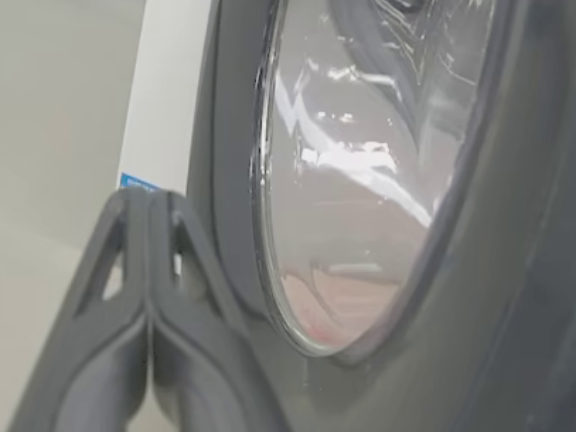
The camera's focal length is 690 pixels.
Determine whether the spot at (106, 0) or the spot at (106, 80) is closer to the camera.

spot at (106, 80)

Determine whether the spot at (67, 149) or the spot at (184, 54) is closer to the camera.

spot at (184, 54)

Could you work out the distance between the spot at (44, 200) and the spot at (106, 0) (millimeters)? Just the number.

500

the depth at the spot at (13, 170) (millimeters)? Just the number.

717

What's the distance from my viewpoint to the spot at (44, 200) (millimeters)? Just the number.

710

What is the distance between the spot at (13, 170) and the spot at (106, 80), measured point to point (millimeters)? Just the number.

240

